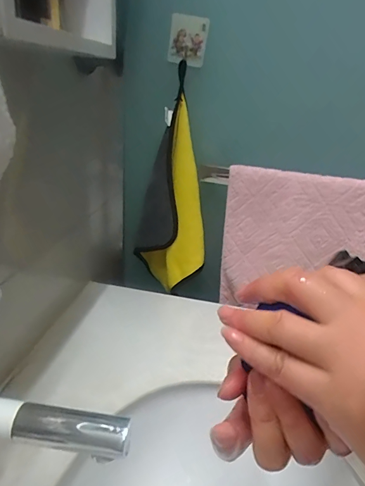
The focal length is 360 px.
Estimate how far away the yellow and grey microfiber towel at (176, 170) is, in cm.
66.2
